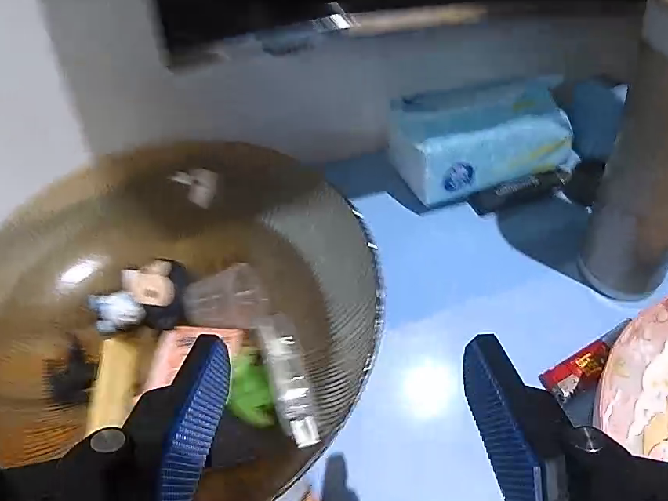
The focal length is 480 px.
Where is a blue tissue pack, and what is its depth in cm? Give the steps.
Pixel: (483, 136)
Edge pixels: (467, 86), (490, 189)
Size in pixels = sqrt((490 - 467)^2 + (189 - 86)^2) = 106 px
Actual size ≈ 8.2 cm
Depth = focal length * actual size / size in pixels = 480 * 8.2 / 106 = 37.1 cm
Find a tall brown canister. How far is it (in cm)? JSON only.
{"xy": [667, 151], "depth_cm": 21.6}
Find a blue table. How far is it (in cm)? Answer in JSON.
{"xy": [432, 292], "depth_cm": 31.0}
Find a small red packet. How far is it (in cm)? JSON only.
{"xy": [577, 363], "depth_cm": 25.2}
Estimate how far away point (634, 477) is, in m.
0.061
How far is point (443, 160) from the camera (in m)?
0.336
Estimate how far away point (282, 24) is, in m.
0.219
